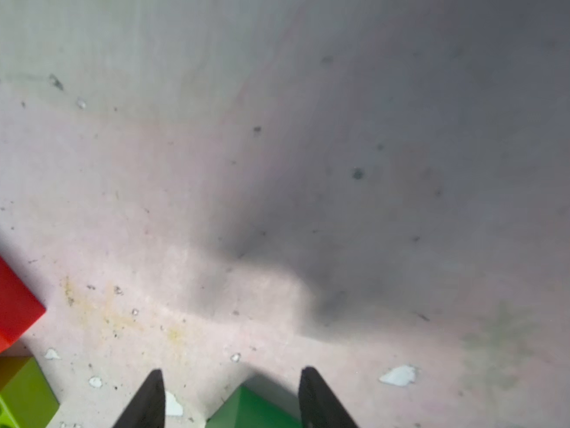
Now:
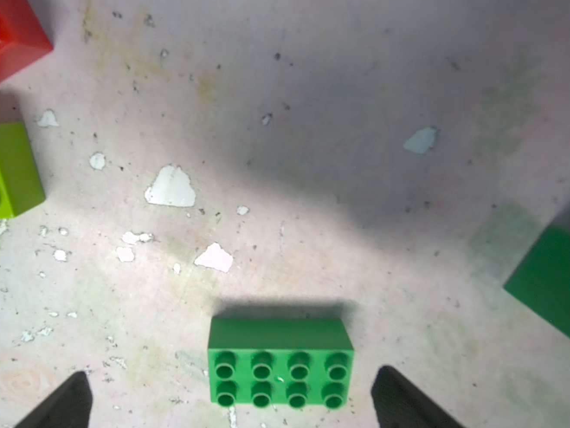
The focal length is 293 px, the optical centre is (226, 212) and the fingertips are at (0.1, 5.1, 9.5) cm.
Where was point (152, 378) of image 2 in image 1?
out of view
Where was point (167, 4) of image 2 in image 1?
[130, 279]
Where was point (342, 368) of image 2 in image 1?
out of view
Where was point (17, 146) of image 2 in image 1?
[30, 380]
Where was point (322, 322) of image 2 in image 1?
out of view
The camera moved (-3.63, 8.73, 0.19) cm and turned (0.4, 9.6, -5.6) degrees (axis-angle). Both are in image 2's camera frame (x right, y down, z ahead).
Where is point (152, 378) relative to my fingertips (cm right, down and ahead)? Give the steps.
In image 1: out of view, so can't triangulate
Estimated depth ~ 15.9 cm
Right of the camera ~ -4.0 cm
Down from the camera ~ 8.4 cm
From the fingertips = (right, down, depth) - fingertips = (-4.0, 8.4, 15.9) - (0.1, 5.1, 9.5) = (-4.1, 3.3, 6.4) cm
If I closed now, would that point be between the fingertips? no
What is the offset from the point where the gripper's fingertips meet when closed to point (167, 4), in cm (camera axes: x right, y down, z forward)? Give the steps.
In image 1: (130, 279)
Lens distortion: small
With the camera's turn undone = (130, 279) rotated by (-0.4, -9.6, 5.6) degrees = (65, 273)
Parallax in y = 273 - 4 = 269 px
Pixels from centre = 273 - 212 = 61 px
Depth = (focal length * move down - pixels from centre * move ahead) / parallax = (293 * 8.73 - 61 * 0.19) / 269 = (2557.89 - 11.59) / 269 = 2546.3 / 269 = 9.5 cm
Right of the camera ~ -1.9 cm
Down from the camera ~ -6.3 cm
From the fingertips = (right, down, depth) - fingertips = (-1.9, -6.3, 9.5) - (0.1, 5.1, 9.5) = (-2.0, -11.4, 0.0) cm
If I closed now, would that point be between the fingertips? no
